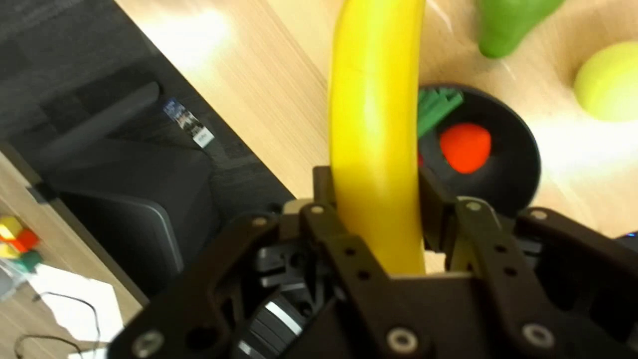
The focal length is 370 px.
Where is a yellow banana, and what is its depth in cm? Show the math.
Position in the image: (376, 100)
Opposite edges: (329, 138), (416, 138)
Span in pixels = 416 - 329 = 87 px
Physical span ≈ 3.5 cm
Depth = focal length × physical span / span in pixels = 370 × 3.5 / 87 = 14.9 cm
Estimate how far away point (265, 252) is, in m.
0.115
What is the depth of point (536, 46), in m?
0.317
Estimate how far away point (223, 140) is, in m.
1.474
